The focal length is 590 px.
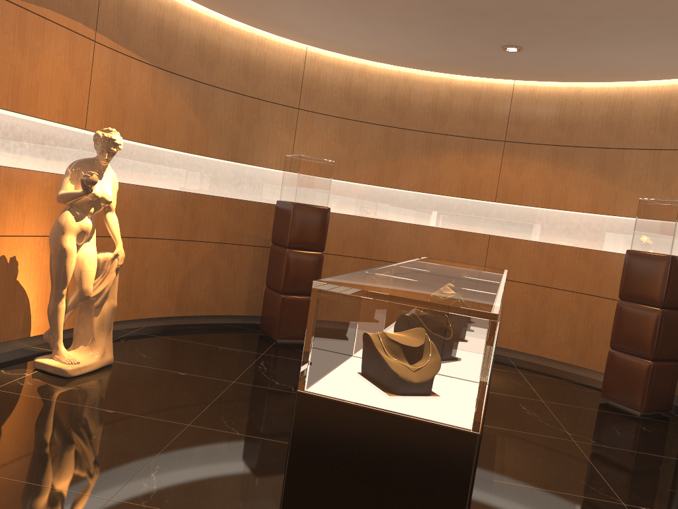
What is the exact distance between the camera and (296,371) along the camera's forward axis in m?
5.26

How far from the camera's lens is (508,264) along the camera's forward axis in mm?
7161

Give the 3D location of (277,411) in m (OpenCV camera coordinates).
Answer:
(-0.44, 1.12, 4.18)

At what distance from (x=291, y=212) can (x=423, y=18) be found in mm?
2264

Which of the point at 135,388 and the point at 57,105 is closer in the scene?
the point at 135,388

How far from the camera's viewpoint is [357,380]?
6.26 feet

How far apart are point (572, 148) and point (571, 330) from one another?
2.11 meters

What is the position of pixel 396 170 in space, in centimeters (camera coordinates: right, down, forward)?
(72, -105, 733)

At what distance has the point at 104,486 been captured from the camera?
283cm

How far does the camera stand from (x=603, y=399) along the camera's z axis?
5817 millimetres

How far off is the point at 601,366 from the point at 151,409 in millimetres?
4965

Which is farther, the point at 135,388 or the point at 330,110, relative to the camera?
the point at 330,110

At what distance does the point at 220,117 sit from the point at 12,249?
2.66 meters

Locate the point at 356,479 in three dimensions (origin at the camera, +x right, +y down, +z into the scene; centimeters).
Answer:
(6, 73, 191)

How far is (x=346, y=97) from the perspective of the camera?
713 cm

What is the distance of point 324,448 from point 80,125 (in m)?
4.08

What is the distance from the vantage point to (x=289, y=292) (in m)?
6.23

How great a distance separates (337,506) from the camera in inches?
76.1

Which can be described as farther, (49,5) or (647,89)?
(647,89)

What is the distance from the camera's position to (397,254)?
7412mm

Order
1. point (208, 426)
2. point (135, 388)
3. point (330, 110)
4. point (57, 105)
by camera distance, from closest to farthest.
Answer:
point (208, 426)
point (135, 388)
point (57, 105)
point (330, 110)

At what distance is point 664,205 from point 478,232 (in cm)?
227

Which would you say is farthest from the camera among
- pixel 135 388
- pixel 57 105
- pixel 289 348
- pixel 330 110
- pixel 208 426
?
pixel 330 110
